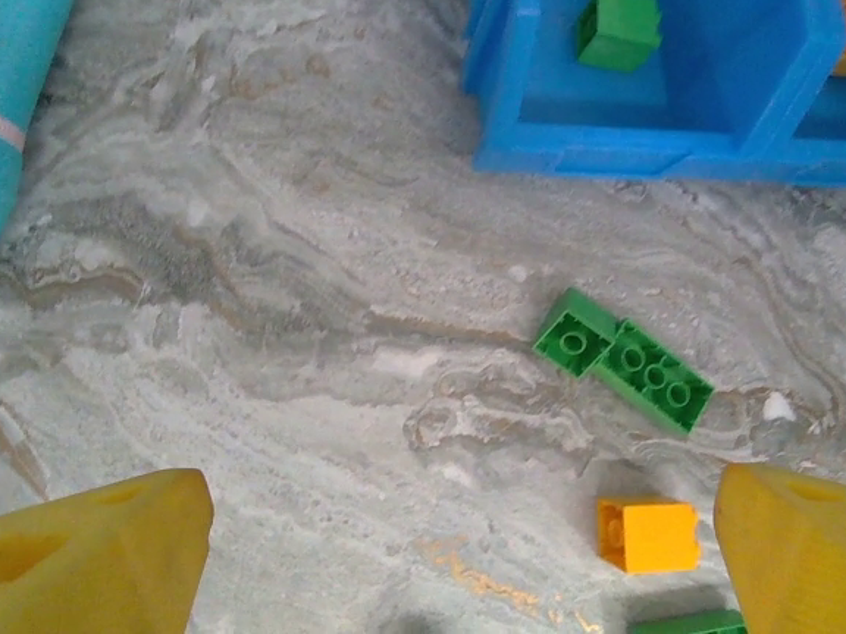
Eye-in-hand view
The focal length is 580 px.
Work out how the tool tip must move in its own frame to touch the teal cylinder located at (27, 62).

8.3 inches left, 1.9 inches up, 8.8 inches forward.

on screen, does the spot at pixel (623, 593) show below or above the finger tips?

Below.

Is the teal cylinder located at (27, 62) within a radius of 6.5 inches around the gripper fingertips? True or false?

False.

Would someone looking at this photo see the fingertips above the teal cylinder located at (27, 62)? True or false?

False.

